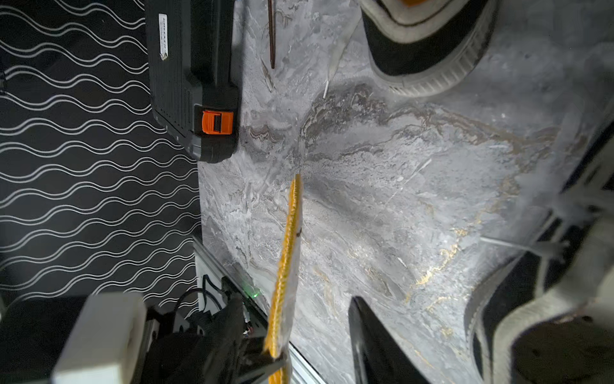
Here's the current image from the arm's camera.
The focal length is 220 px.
Q: From the camera, how far is pixel column 457, row 328? Roughly is fine.
A: 190 millimeters.
Q: Which is nearer in depth, pixel column 120, row 74 or pixel column 372, row 340?
A: Pixel column 372, row 340.
Q: Find the depth of pixel column 264, row 158. Roughly is fine.
A: 347 millimeters.
Q: Which has the larger distance to the camera, pixel column 380, row 241 or pixel column 101, row 214?
A: Pixel column 101, row 214.
Q: distance pixel column 120, row 74 and pixel column 363, row 92
Roughly is fine.
A: 548 millimeters.
Q: From the camera's point of view, is pixel column 363, row 92 more than 100 millimeters away?
A: Yes.
Q: Calculate the distance from pixel column 264, row 158 to pixel column 457, row 328. Roughly is fine.
A: 298 millimeters.
Q: Could you work out the distance between pixel column 101, row 214 and pixel column 380, row 241? Roughly is fine.
A: 635 millimeters.
